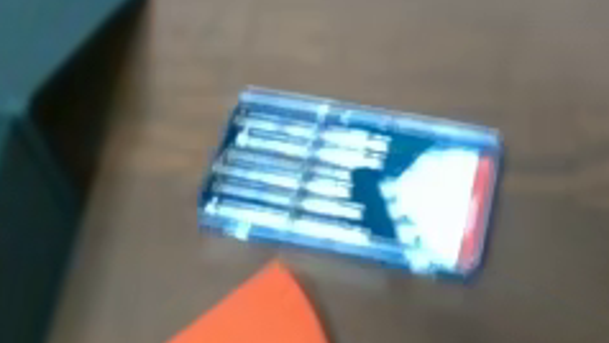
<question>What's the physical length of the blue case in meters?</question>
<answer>Roughly 0.131 meters.</answer>
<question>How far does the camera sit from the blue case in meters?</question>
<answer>Roughly 0.385 meters.</answer>
